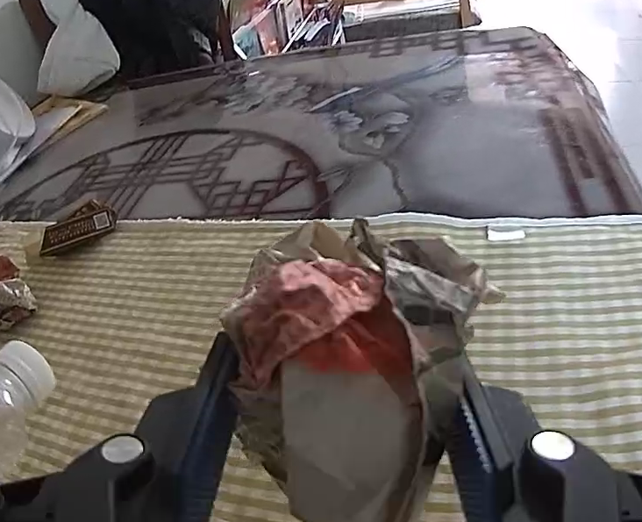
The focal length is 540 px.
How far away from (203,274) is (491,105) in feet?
1.059

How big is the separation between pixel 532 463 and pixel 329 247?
63 millimetres

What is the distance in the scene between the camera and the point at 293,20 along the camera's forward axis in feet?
5.237

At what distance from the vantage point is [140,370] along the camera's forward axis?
0.322 meters

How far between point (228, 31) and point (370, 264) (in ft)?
3.600

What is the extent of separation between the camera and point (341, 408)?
0.289 ft

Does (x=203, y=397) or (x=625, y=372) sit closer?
(x=203, y=397)

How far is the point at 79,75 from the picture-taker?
80.8cm

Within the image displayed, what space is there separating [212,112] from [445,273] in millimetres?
583

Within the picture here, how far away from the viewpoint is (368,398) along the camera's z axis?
0.289 feet

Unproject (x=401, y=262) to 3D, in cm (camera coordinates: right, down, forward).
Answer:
(1.6, 0.0, 10.4)

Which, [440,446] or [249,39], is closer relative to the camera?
[440,446]

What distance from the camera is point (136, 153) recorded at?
0.591 meters

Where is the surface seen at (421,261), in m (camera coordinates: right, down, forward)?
(0.020, 0.000, 0.107)

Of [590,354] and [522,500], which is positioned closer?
[522,500]

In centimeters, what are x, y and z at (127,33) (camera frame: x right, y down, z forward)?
(-35.8, -40.7, 88.1)

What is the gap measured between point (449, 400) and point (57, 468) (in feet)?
0.883

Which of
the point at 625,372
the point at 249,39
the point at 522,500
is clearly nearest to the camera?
the point at 522,500

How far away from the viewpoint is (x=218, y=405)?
9.7 cm

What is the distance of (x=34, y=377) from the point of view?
0.212 meters

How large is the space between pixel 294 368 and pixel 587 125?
44.2cm

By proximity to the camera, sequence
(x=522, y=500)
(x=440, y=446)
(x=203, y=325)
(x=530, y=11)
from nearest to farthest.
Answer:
(x=522, y=500), (x=440, y=446), (x=203, y=325), (x=530, y=11)

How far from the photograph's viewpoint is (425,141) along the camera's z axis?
46.9 centimetres
